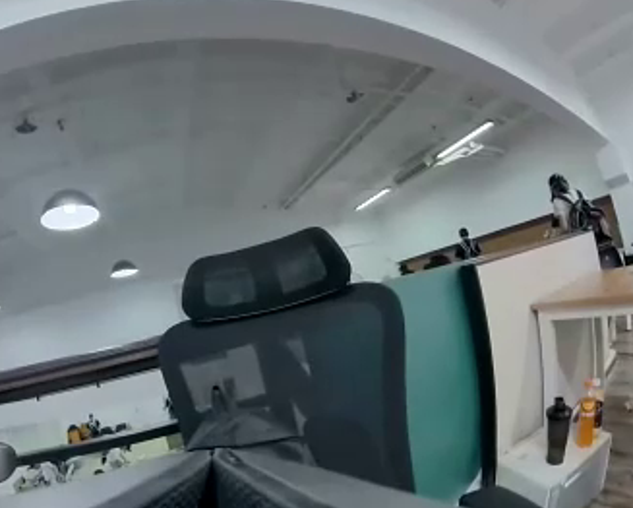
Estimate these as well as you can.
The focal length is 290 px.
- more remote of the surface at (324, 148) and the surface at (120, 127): The surface at (324, 148).
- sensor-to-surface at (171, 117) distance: 9.6 ft.
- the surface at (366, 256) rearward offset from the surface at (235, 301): 20.6 ft.
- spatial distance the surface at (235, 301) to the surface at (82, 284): 17.9 ft.
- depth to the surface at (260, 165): 14.8 ft.
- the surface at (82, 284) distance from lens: 13.8 ft.
